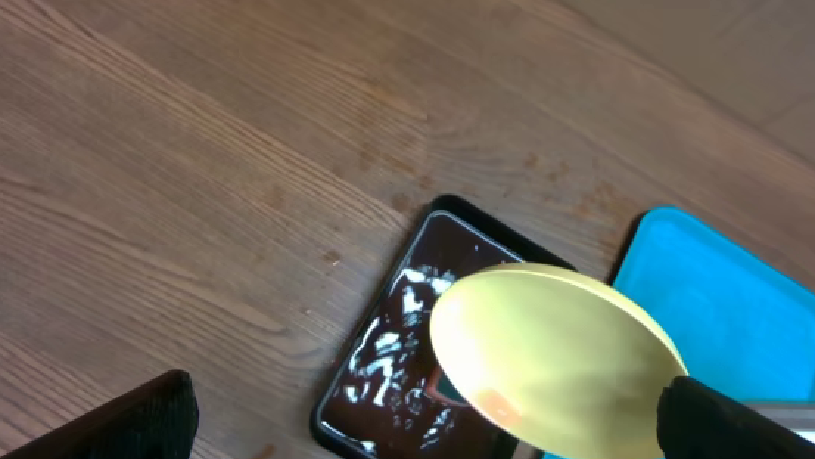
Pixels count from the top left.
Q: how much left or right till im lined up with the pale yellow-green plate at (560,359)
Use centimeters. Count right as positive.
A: +9.3
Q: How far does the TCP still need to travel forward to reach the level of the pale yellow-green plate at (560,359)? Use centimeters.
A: 19.2
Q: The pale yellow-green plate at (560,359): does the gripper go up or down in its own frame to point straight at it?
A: down
